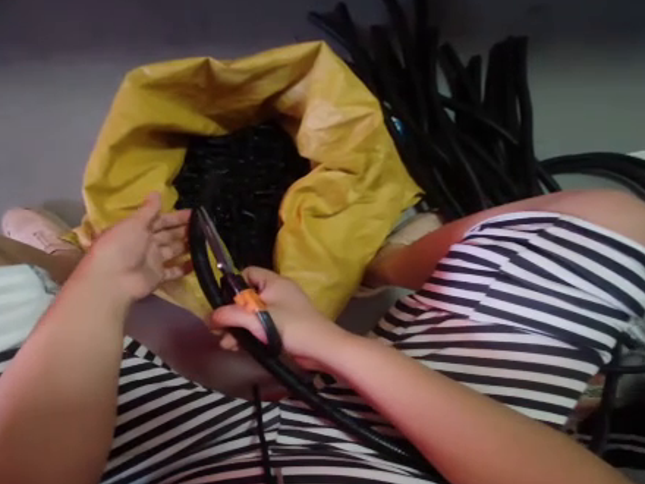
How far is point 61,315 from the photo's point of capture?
12.44 inches

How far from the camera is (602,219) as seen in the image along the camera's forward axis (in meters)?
0.393

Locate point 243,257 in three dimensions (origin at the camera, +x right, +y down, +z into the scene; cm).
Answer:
(-12.8, 3.4, 72.7)

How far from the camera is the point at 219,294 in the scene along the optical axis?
399mm

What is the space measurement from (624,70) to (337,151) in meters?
0.729

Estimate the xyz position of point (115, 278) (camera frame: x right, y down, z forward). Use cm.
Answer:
(-16.5, 3.8, 35.0)

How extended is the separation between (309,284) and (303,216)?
12.4 centimetres

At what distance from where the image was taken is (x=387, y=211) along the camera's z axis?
0.784 metres

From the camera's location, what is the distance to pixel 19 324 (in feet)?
1.019

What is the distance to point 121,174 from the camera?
607 millimetres

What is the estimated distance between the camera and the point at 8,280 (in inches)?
12.98

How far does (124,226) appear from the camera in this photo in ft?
1.259

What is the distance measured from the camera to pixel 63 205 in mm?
799

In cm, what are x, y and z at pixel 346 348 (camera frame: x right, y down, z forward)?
(1.7, 10.5, 33.6)
